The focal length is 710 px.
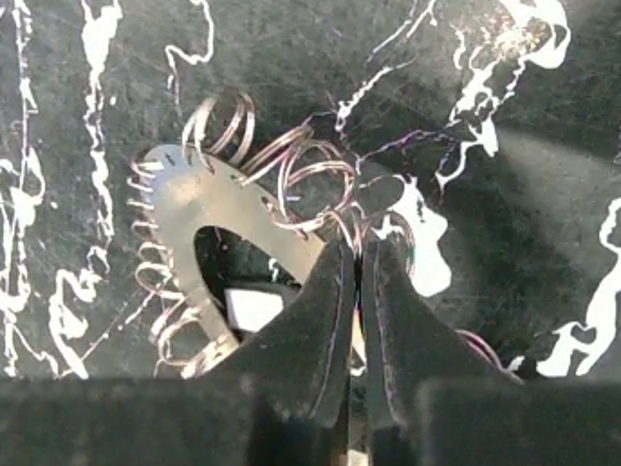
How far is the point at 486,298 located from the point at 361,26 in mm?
85

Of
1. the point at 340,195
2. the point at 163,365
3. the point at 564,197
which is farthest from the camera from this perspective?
the point at 163,365

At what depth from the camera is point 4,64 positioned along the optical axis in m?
0.273

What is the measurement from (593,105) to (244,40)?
100 millimetres

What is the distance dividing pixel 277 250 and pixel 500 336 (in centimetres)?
7.1

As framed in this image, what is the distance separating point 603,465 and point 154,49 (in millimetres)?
215

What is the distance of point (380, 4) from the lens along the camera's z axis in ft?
0.570

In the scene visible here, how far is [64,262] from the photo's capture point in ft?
1.056

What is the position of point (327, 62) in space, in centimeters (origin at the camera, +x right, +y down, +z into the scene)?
(0.5, -4.7, 19.2)

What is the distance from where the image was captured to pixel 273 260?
229 millimetres

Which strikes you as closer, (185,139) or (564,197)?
(564,197)

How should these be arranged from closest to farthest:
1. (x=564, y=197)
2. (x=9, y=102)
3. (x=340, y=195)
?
1. (x=564, y=197)
2. (x=340, y=195)
3. (x=9, y=102)

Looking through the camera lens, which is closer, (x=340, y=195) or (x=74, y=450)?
(x=74, y=450)

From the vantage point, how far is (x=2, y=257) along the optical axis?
0.350 m

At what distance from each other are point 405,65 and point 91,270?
0.613 feet

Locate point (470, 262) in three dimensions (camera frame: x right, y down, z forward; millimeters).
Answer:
(45, 8, 200)

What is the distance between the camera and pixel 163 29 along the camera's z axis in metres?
0.219

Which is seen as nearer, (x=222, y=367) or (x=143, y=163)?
(x=222, y=367)

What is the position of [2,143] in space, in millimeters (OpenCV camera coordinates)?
(-127, -37, 301)

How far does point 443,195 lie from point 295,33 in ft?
0.199

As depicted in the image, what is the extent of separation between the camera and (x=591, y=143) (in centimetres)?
16.2

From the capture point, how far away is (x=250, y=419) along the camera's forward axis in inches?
1.46

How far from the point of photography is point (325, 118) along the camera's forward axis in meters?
0.202
